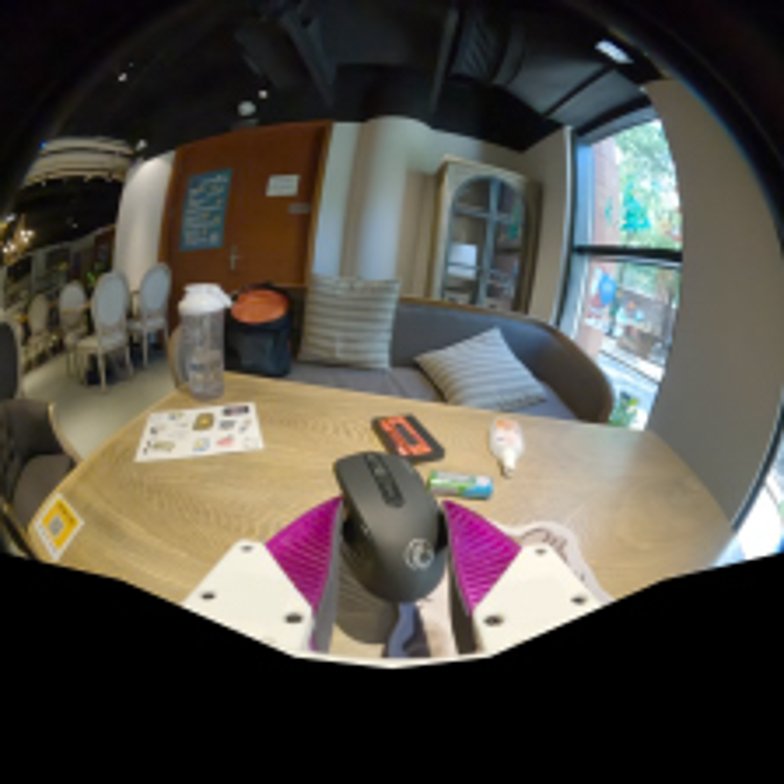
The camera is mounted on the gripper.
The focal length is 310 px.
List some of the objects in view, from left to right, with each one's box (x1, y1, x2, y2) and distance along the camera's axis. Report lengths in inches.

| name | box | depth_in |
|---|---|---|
| white chair | [130, 262, 172, 368] | 87.8 |
| sticker sheet | [136, 402, 262, 462] | 17.6 |
| clear plastic water bottle | [178, 284, 231, 399] | 17.4 |
| black and orange bag | [224, 284, 294, 378] | 46.1 |
| gray sofa | [284, 287, 612, 424] | 48.9 |
| striped pillow | [298, 276, 399, 368] | 53.9 |
| black and orange cassette | [371, 416, 444, 462] | 18.8 |
| striped pillow | [416, 329, 546, 410] | 50.2 |
| glass door cabinet | [430, 158, 536, 312] | 86.1 |
| white bottle | [490, 416, 525, 476] | 19.8 |

